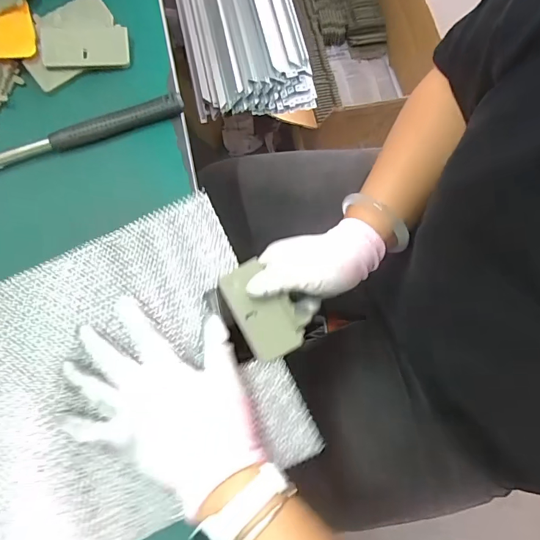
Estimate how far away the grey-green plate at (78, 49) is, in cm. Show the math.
Endpoints: (39, 48), (129, 45)
Actual span ≈ 9.2 cm
Span in pixels = √((129 - 39)² + (48 - 45)²) = 90 px
Focal length ≈ 400 px
Distance from the camera = focal length × actual span / span in pixels = 400 × 9.2 / 90 = 40.9 cm
